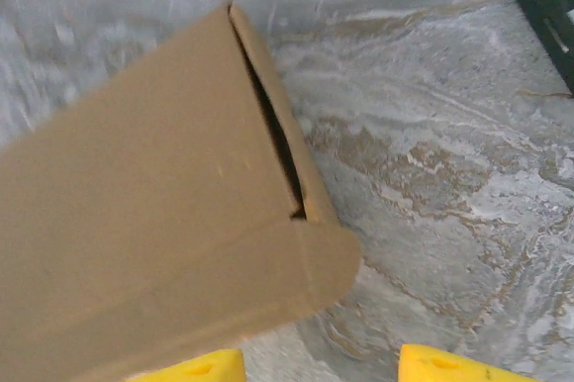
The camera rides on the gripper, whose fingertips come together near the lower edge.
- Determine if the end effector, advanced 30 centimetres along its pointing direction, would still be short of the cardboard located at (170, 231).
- no
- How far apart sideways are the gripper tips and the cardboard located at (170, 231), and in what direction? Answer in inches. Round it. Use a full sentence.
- The lateral shift required before the jaws line up with the cardboard located at (170, 231) is 3 inches to the left.
